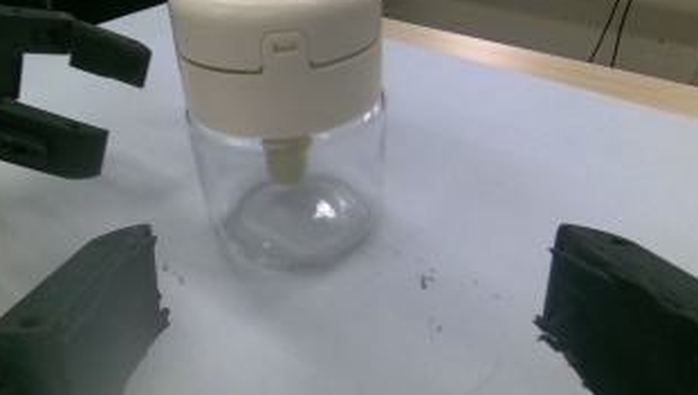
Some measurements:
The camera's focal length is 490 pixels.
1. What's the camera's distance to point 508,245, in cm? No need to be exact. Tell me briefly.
Point 508,245 appears at a camera distance of 23 cm.
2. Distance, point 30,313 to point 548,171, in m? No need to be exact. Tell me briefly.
As the crow flies, point 30,313 to point 548,171 is 0.27 m.
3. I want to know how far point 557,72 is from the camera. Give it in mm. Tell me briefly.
From the lens, point 557,72 is about 432 mm away.
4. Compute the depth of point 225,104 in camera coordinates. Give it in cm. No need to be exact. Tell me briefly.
In camera coordinates, point 225,104 has a depth of 17 cm.
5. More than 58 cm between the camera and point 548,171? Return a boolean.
false
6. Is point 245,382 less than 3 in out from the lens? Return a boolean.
false
